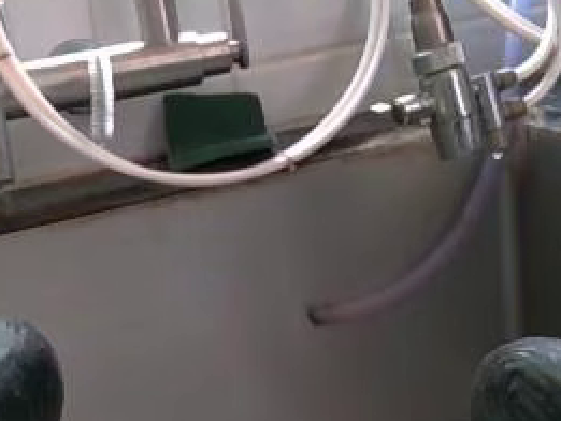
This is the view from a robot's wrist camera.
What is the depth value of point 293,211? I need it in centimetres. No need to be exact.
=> 53
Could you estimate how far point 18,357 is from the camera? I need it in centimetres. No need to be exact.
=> 9
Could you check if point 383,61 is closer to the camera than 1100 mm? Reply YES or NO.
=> YES
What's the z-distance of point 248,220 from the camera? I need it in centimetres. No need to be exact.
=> 52
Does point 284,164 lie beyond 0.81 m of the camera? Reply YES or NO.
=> NO
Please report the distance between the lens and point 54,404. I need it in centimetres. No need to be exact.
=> 10
